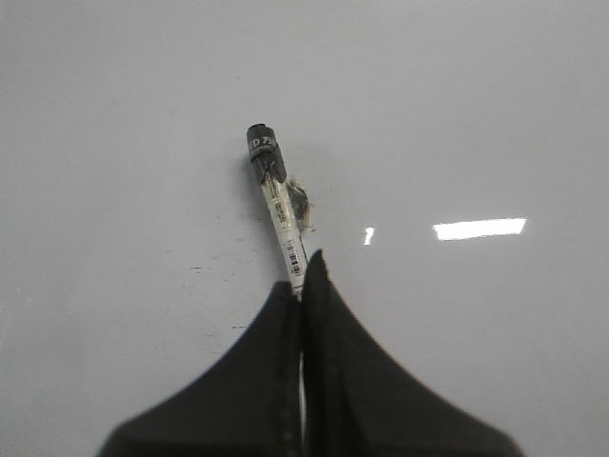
Please report the distance between the lens and point 437,273.
=> 32.6 centimeters
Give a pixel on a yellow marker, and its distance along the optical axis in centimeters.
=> I can't see the yellow marker here.
